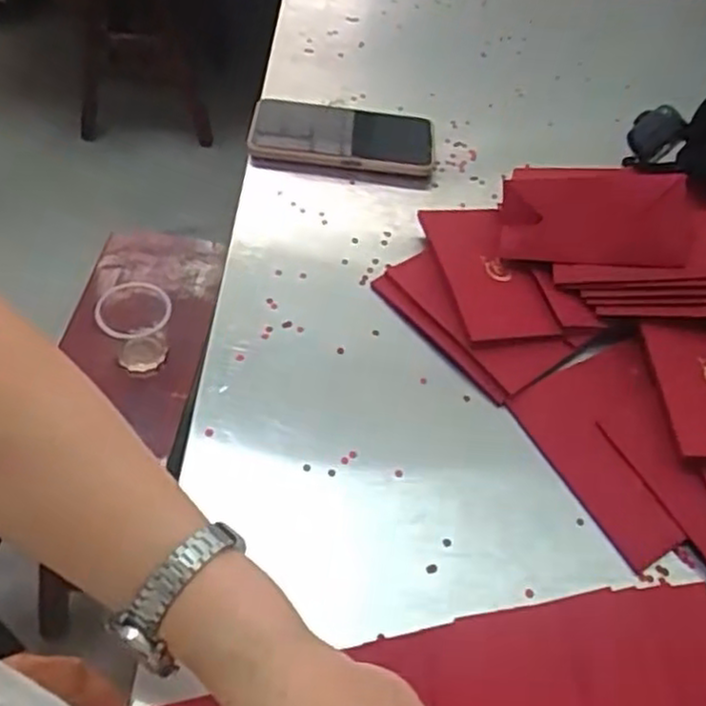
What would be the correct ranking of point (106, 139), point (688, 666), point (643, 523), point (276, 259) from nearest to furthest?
point (688, 666)
point (643, 523)
point (276, 259)
point (106, 139)

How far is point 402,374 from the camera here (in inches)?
20.62

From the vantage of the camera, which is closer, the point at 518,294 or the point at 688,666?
the point at 688,666

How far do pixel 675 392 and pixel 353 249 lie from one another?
0.889ft

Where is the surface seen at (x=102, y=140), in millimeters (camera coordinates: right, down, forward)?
(-708, -608, 2129)

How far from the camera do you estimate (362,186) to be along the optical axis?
0.639 m

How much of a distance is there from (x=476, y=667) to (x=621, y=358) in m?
0.262

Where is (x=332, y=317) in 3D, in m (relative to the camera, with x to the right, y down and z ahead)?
(-0.015, -0.027, 0.547)

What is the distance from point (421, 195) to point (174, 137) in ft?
5.035

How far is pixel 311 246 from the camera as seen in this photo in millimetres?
583

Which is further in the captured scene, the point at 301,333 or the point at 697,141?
the point at 697,141

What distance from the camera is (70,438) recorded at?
0.293 m

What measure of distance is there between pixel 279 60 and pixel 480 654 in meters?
0.608

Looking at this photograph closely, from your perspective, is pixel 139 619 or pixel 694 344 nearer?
pixel 139 619

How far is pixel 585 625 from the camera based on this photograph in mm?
373

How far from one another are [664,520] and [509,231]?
250mm

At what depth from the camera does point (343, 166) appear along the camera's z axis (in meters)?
0.642

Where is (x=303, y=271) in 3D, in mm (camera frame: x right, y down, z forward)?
(-37, -64, 569)

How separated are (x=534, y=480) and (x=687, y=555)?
4.19 inches

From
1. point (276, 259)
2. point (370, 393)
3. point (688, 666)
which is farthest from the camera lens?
point (276, 259)

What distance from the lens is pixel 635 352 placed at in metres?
0.532

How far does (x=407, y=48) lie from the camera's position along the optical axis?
32.12 inches

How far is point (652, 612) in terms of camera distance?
375 mm
